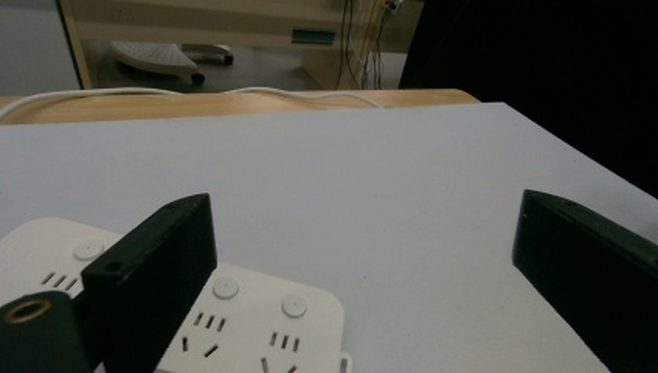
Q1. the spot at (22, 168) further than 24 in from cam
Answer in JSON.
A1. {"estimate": false}

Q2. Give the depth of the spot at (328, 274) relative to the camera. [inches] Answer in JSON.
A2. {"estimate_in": 10.3}

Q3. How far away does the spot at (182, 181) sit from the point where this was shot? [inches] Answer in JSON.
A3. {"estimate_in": 11.9}

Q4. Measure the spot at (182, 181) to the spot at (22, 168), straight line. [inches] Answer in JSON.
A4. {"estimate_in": 4.8}

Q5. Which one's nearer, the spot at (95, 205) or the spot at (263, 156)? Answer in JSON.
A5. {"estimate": "spot at (95, 205)"}

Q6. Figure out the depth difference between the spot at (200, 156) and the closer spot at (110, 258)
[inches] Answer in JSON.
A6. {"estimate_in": 10.6}

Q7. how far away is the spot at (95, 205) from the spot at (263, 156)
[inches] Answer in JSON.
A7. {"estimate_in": 6.1}

